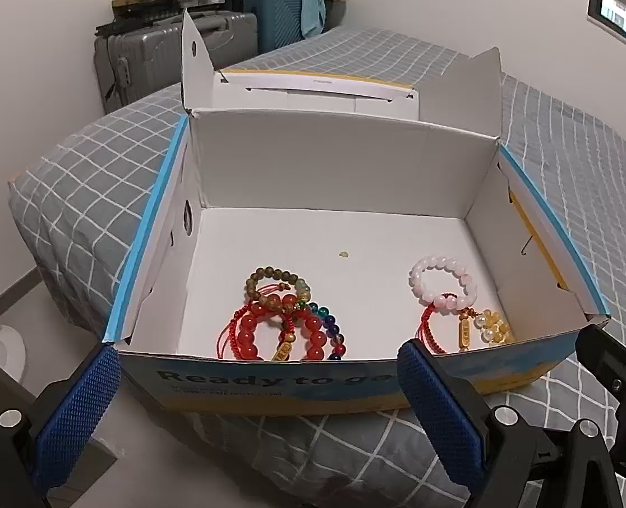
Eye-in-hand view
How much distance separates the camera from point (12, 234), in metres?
Depth: 0.720 m.

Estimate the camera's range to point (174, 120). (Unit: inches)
Roughly 19.7 in.

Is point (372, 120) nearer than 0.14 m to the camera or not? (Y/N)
N

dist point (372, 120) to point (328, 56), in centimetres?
I'd say 76.6 cm.

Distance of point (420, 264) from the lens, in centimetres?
Roughly 34.4 cm.

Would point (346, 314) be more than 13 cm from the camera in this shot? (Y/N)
Y

